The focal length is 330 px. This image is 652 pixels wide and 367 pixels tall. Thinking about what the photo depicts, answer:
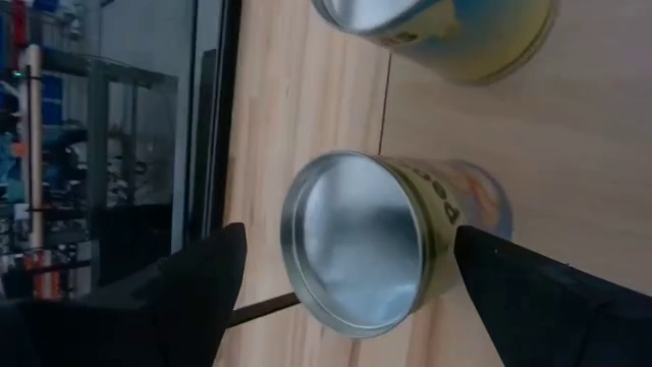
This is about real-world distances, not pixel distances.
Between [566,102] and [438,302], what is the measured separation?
15.8 centimetres

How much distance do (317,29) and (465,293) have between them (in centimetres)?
26.9

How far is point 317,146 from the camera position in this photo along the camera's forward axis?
32.7 cm

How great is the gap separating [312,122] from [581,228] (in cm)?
23.9

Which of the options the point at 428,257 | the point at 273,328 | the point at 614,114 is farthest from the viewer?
the point at 273,328

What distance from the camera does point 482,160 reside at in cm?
17.9

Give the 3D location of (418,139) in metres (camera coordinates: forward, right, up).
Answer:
(0.205, 0.056, 0.030)

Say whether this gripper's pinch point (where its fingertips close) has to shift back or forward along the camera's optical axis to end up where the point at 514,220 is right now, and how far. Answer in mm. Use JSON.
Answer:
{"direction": "forward", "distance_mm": 59}

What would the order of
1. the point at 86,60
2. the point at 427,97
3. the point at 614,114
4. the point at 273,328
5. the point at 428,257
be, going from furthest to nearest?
1. the point at 86,60
2. the point at 273,328
3. the point at 427,97
4. the point at 614,114
5. the point at 428,257

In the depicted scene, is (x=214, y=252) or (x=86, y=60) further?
(x=86, y=60)

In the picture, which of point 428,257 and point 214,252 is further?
point 428,257

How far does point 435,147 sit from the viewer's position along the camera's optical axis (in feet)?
0.647

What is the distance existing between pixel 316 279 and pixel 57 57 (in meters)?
2.704

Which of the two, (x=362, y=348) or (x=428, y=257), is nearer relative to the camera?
(x=428, y=257)

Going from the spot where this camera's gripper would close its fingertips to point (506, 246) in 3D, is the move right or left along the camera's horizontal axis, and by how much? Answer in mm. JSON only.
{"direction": "right", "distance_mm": 38}

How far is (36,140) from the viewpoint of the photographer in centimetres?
193.8

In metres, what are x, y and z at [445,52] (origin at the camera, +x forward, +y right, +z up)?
(0.134, 0.048, 0.055)

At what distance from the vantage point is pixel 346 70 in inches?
11.79

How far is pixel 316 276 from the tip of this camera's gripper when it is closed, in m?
0.027

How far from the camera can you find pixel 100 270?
1963 millimetres

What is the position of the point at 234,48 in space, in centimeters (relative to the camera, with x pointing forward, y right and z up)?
(41.5, -11.9, 17.5)

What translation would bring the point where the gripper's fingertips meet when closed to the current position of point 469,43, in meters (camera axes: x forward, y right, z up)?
(0.021, 0.046, 0.076)

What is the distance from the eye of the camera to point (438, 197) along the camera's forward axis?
0.117 meters

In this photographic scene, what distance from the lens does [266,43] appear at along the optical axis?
37.8cm

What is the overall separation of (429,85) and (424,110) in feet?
0.050

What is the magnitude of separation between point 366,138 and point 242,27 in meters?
0.243

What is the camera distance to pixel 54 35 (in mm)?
2858
